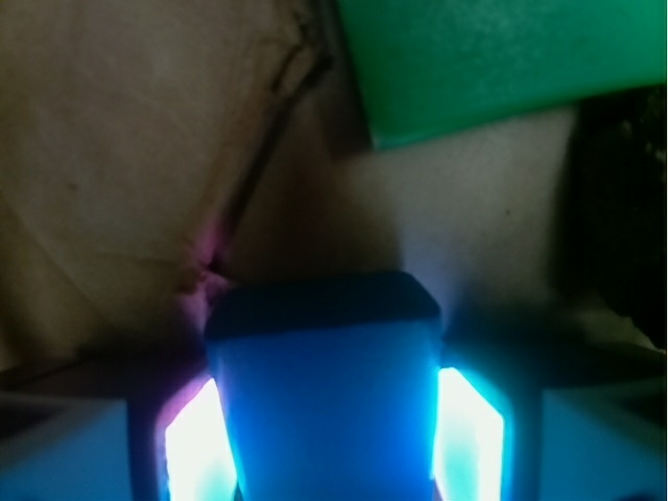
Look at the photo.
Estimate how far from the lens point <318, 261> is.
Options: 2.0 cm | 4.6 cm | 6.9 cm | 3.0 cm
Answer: 6.9 cm
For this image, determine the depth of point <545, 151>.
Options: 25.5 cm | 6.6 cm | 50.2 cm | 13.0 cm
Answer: 6.6 cm
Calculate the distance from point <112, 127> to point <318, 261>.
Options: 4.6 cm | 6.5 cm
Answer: 4.6 cm
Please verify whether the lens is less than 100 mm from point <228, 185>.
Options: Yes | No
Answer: Yes
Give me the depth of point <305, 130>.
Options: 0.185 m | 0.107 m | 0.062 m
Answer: 0.062 m
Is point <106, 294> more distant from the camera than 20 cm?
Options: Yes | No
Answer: No
